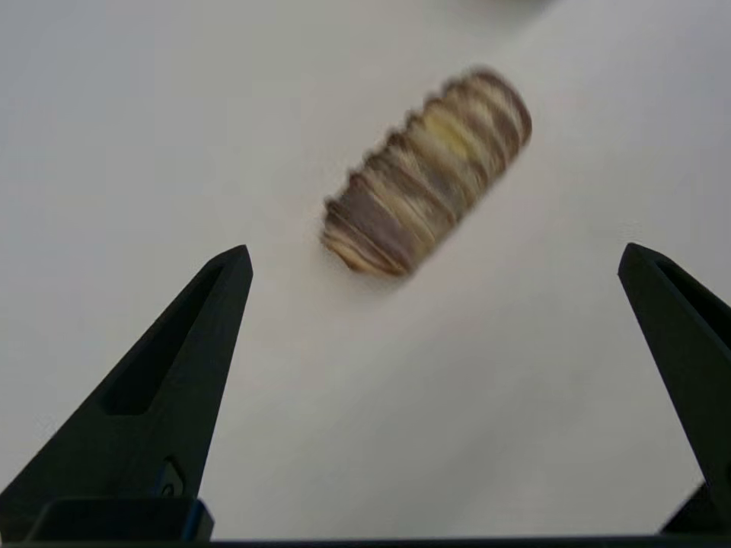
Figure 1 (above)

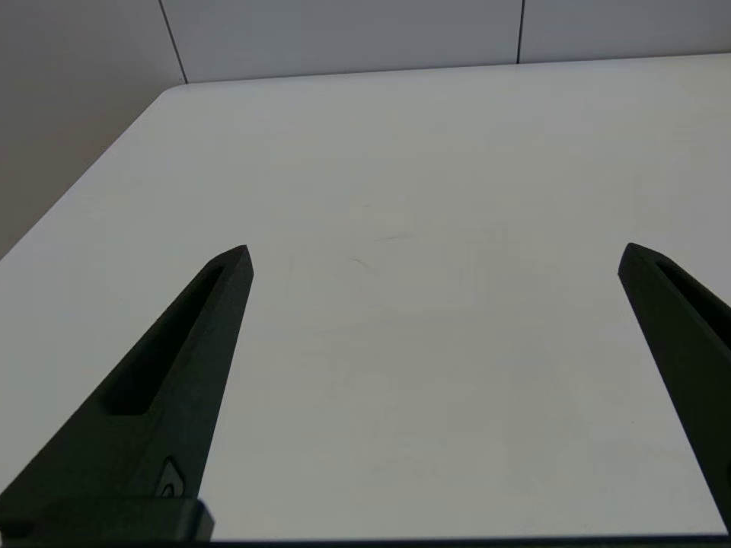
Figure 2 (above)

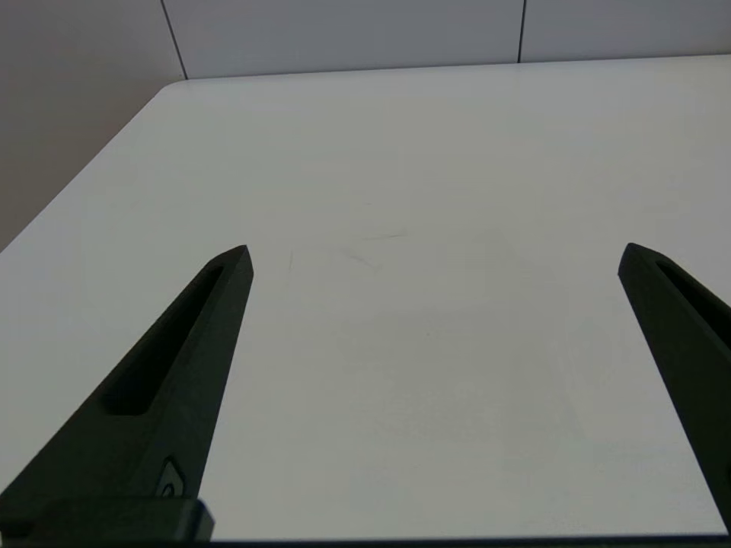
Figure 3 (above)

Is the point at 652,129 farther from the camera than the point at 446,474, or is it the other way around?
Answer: The point at 652,129
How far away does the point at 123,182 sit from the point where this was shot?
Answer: Approximately 43.2 cm
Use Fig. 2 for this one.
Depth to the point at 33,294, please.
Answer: Approximately 33.1 cm
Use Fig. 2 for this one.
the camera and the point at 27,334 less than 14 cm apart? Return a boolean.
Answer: False
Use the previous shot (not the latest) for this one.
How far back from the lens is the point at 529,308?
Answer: Approximately 27.1 cm
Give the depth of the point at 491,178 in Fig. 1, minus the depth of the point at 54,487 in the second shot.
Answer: 23.0 cm
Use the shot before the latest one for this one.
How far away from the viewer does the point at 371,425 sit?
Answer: Approximately 22.6 cm
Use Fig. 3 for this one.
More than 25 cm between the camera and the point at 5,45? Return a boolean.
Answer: True
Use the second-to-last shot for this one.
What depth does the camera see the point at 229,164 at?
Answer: Approximately 44.6 cm
